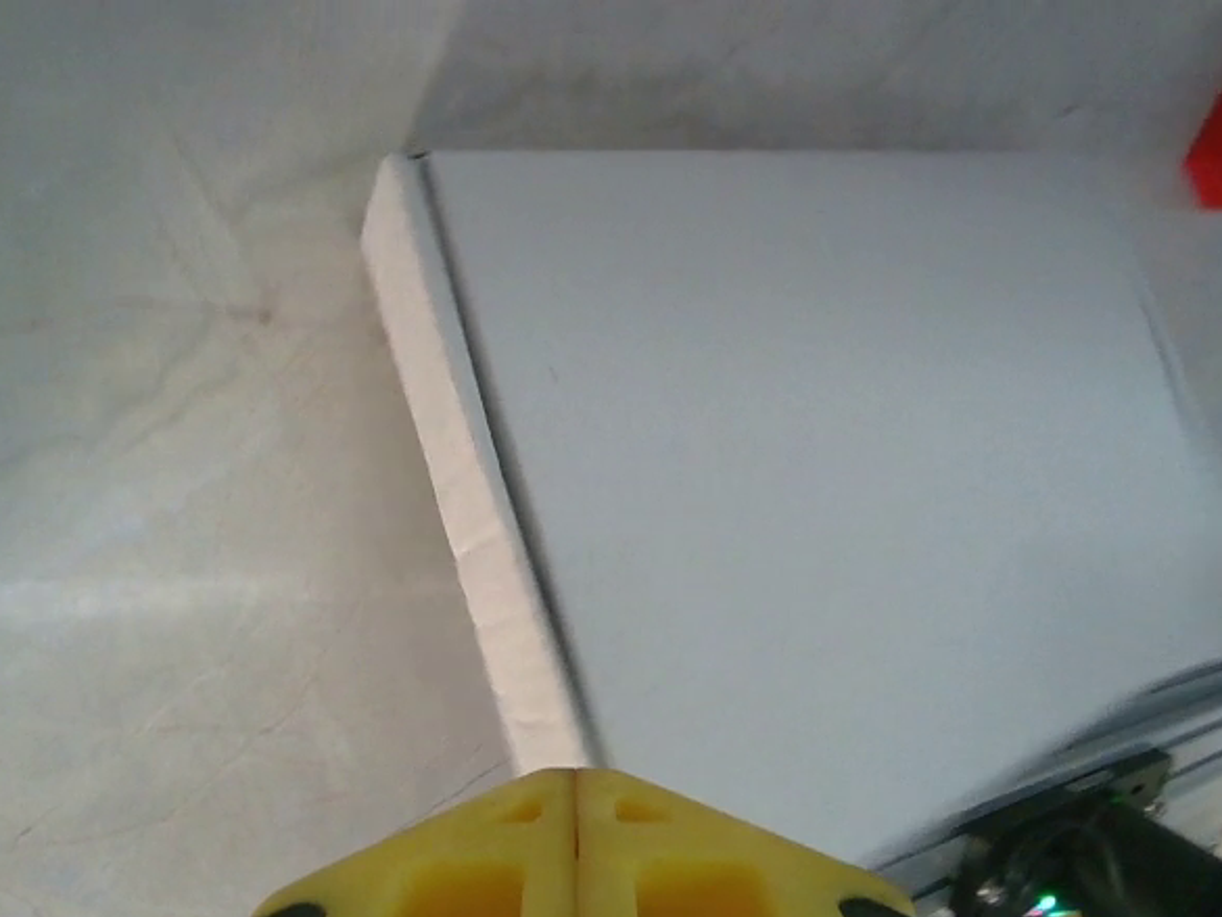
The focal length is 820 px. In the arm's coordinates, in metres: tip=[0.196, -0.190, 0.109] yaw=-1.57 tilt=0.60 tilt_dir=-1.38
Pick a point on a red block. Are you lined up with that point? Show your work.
Red block: pixel (1216, 161)
Going straight down, the gripper lands at: (317, 553)
Gap right in the image ≈ 0.323 m
Gap up in the image ≈ 0.080 m
Image right, in the arm's axes = (cos(yaw), sin(yaw)) = (cos(-1.57), sin(-1.57)) = (0.001, -1.000)
Image up, in the arm's axes = (-sin(yaw), cos(yaw)) = (1.000, 0.001)
Move = gap right × image right + gap up × image up = 0.323 × (0.001, -1.000) + 0.080 × (1.000, 0.001) = (0.080, -0.323) m
New position = tip + move = (0.196, -0.190) + (0.080, -0.323) = (0.276, -0.513) m
Length of the move = √(0.080² + (-0.323)²) = 0.333 m
Lined up (within 0.02 m)? 0.333 ≥ 0.02, so no
